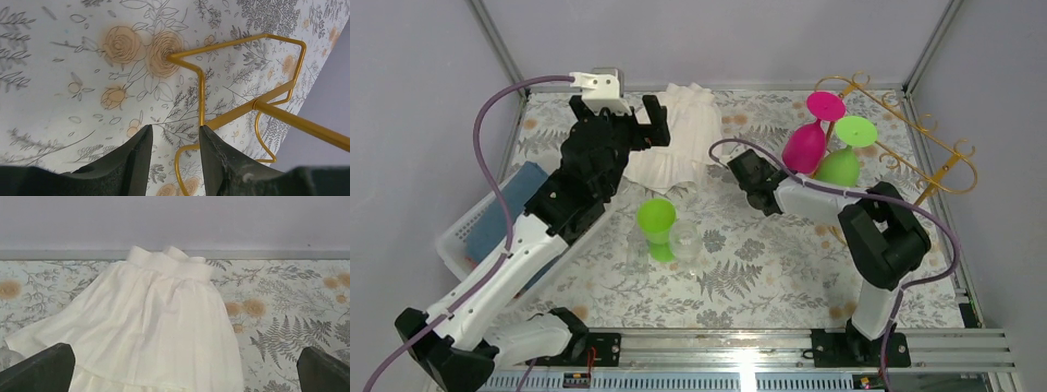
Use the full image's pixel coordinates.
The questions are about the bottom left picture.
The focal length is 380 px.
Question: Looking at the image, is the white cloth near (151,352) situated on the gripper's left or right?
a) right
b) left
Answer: b) left

